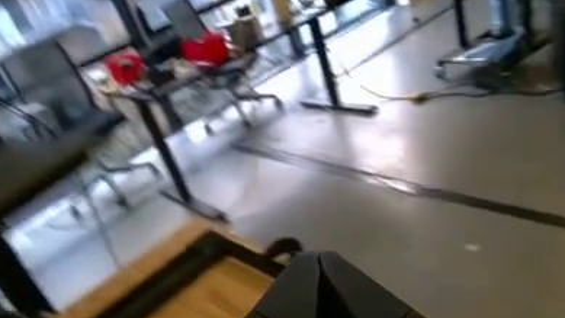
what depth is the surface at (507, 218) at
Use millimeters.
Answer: 2201 mm.
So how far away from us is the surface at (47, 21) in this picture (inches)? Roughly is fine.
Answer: 152 in.
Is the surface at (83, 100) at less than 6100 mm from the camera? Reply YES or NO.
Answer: YES.
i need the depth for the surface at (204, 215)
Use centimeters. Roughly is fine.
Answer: 306 cm.
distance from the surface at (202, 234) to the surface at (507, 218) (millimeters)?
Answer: 1753 mm.
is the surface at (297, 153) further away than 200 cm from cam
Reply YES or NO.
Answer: YES.
